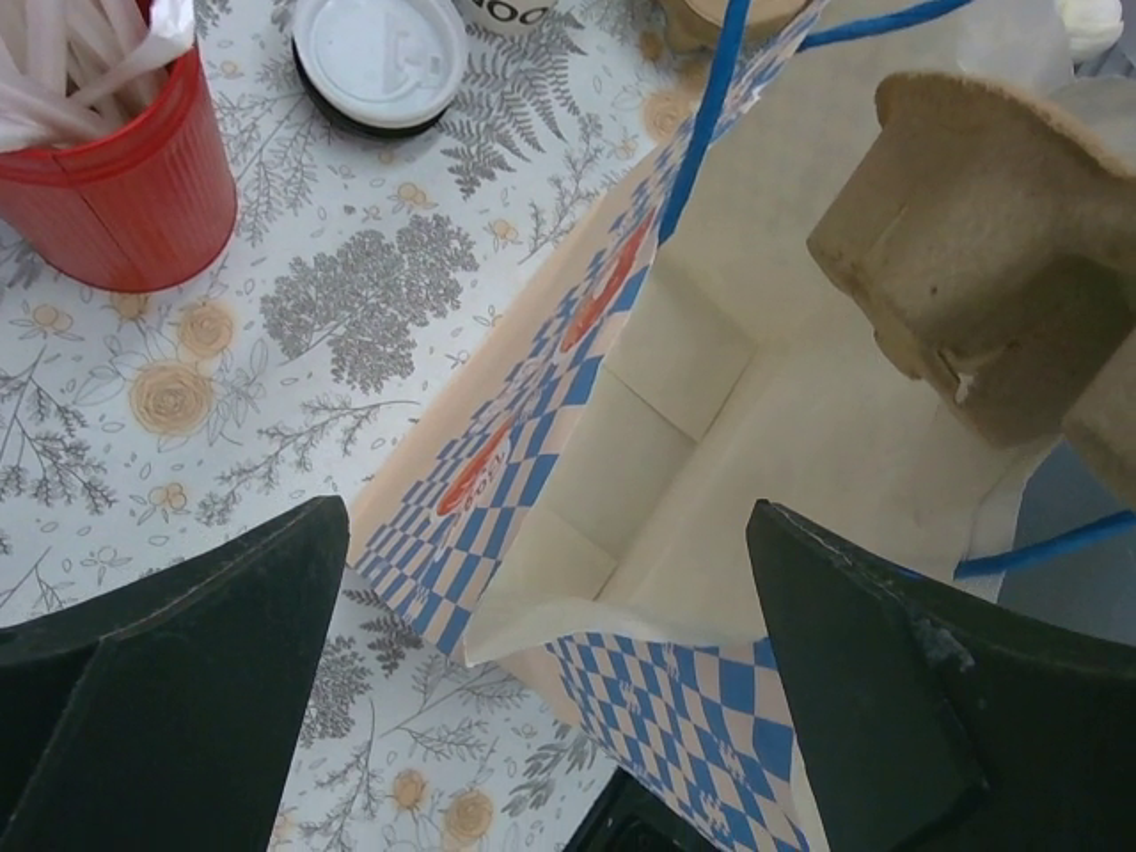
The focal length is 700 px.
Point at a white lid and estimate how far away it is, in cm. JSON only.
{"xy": [384, 61], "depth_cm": 39.1}
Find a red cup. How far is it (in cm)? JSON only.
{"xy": [128, 212], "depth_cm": 27.7}
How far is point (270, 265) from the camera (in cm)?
38.9
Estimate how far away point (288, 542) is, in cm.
11.8
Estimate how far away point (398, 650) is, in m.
0.391
